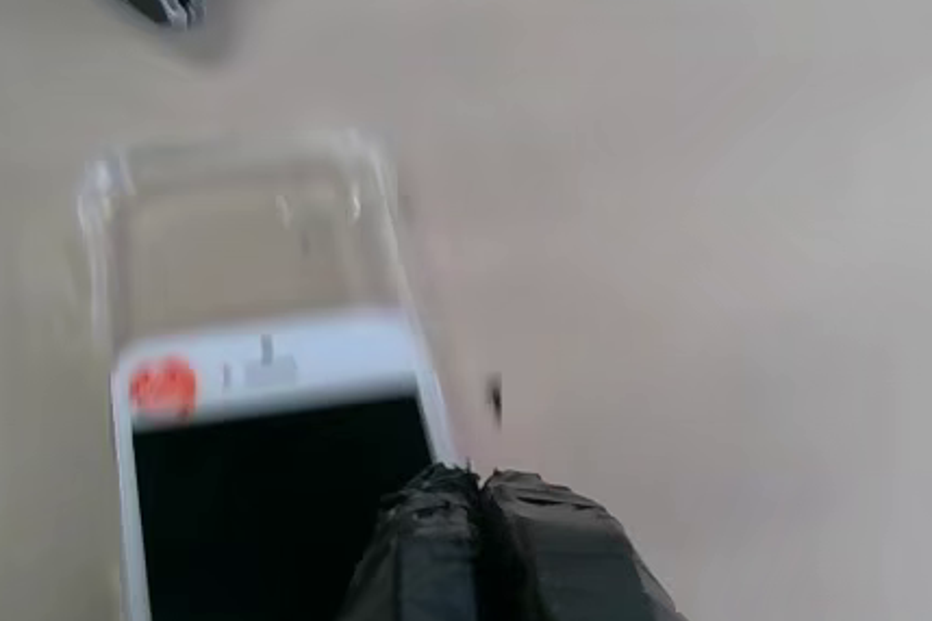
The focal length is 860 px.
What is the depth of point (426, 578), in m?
0.068
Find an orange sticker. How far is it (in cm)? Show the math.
Position in the image: (164, 385)
Endpoints: (131, 386), (196, 386)
Size in the image = 196 - 131 = 65 px
Actual size ≈ 1.1 cm
Depth = focal length × actual size / size in the image = 860 × 1.1 / 65 = 14.6 cm
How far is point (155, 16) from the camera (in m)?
0.180
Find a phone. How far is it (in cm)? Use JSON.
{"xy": [263, 437], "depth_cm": 14.6}
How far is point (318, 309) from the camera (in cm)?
16.6
